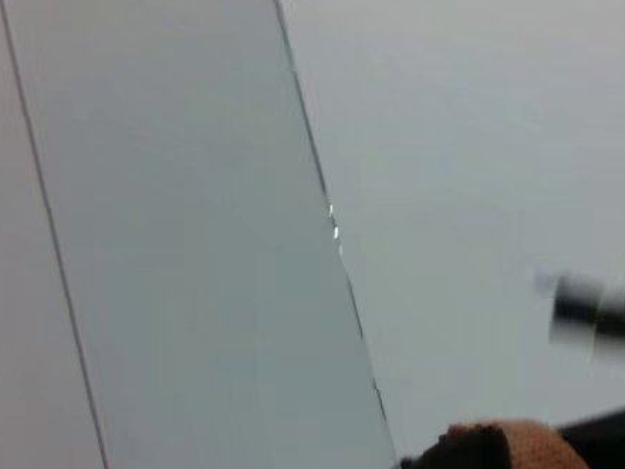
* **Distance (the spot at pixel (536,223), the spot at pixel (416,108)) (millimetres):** 167
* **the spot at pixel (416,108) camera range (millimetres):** 897
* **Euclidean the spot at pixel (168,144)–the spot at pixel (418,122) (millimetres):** 288
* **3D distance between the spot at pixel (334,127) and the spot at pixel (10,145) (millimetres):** 424
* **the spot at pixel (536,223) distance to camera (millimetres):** 850
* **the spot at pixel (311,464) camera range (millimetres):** 784
